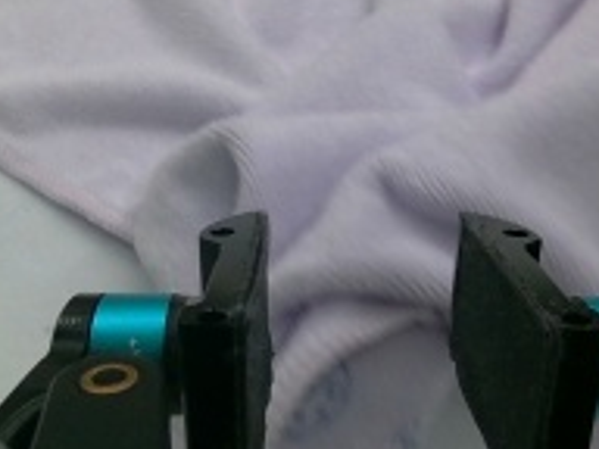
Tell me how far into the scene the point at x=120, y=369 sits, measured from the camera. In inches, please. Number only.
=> 2.8
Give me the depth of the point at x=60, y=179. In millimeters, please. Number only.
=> 216
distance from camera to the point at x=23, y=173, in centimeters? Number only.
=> 21.7
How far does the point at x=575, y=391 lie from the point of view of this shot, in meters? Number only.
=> 0.074
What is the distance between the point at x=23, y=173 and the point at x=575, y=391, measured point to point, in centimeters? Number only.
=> 18.9
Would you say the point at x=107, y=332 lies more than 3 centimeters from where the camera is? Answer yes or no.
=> yes
